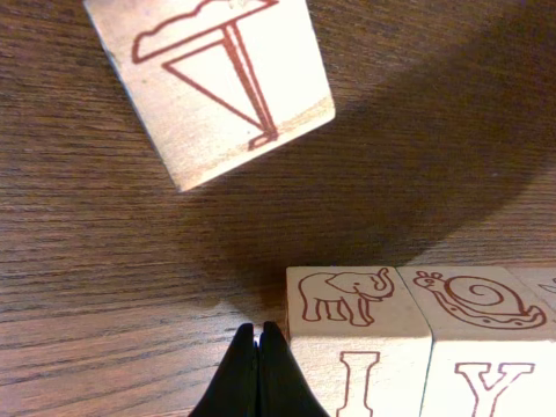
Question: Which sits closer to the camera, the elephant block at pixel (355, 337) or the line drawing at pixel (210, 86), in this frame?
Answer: line drawing

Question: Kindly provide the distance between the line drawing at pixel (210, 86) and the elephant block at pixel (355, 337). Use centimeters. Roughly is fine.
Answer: 6

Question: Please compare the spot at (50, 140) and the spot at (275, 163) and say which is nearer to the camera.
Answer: spot at (50, 140)

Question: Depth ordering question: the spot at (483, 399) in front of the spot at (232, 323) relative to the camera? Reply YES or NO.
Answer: YES

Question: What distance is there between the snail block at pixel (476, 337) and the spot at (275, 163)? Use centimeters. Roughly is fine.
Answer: 6

